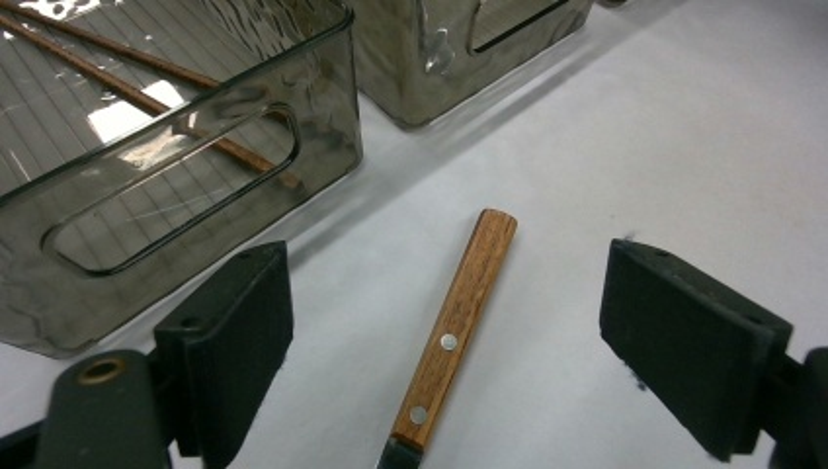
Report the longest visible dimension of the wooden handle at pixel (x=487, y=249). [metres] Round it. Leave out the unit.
0.10
